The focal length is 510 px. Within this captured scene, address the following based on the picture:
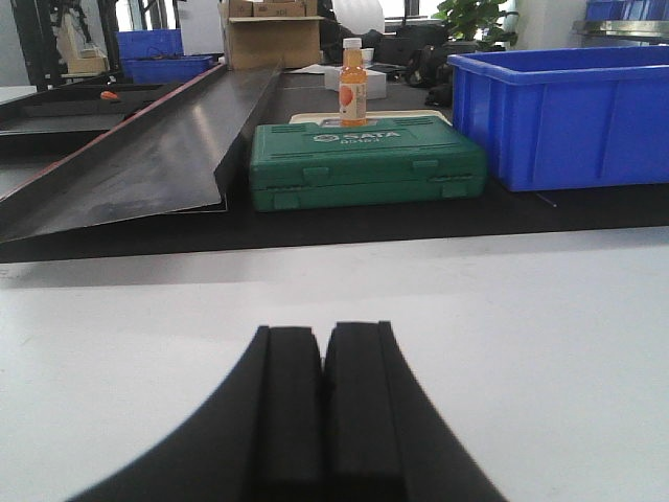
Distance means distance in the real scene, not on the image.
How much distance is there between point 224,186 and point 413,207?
0.904 ft

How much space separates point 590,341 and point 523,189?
317 mm

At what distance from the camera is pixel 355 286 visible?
2.022 feet

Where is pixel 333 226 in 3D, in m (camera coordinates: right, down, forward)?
(0.015, -0.001, 0.740)

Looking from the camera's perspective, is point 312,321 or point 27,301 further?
point 27,301

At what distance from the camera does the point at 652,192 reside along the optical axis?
0.770 meters

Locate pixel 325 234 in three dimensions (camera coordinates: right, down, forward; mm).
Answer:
(3, 11, 733)

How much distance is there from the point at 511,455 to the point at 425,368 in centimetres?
10.9

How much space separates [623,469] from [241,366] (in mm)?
370

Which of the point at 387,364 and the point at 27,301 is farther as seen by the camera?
the point at 27,301

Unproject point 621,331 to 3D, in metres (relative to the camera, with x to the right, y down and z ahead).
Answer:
(0.293, 0.103, 0.514)

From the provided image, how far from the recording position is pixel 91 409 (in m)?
0.439

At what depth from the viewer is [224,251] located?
0.724m

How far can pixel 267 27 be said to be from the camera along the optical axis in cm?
255.4

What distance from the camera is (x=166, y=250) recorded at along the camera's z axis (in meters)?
0.725

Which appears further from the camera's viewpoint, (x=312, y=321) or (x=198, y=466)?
(x=312, y=321)

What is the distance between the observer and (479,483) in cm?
7.1

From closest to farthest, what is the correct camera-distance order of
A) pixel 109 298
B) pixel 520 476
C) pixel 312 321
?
1. pixel 520 476
2. pixel 312 321
3. pixel 109 298

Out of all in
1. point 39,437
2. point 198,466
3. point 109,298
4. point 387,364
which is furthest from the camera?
point 109,298

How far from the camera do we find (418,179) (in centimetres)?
74.3

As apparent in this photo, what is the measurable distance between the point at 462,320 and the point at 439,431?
482 millimetres

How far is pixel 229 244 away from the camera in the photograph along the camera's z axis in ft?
2.382
